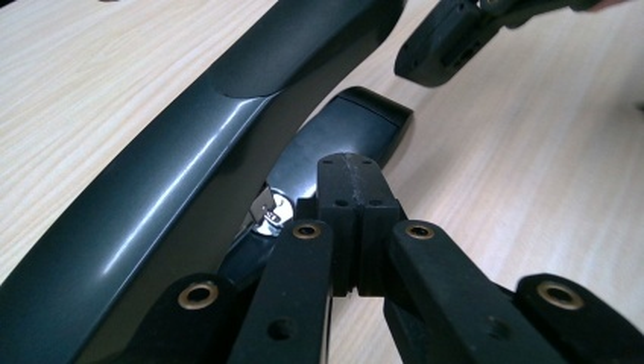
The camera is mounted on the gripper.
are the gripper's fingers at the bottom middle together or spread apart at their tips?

together

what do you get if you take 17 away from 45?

45 minus 17 is 28.

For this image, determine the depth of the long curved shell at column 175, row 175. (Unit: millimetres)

It's roughly 87 millimetres from the lens.

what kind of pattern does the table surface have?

light wood grain

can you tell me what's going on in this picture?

a black gripper is reaching toward some glossy dark objects lying on a light wooden surface, with another black jointed piece at the upper right.

